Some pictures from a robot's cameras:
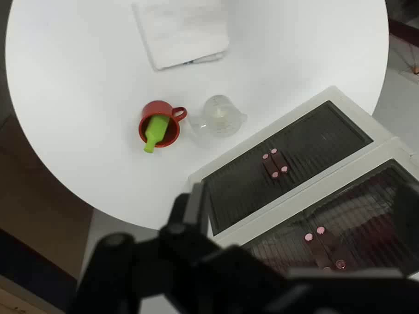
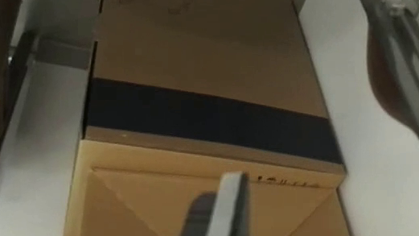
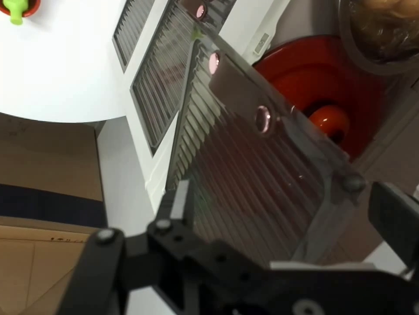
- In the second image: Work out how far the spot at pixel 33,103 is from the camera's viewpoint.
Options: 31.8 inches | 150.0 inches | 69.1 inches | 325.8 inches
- 69.1 inches
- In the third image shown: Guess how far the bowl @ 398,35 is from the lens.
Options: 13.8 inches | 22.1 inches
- 13.8 inches
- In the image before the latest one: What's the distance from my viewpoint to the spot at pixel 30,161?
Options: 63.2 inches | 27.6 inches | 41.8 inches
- 63.2 inches
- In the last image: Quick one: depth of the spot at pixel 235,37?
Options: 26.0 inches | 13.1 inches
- 13.1 inches
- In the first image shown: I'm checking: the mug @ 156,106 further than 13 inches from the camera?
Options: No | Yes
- Yes
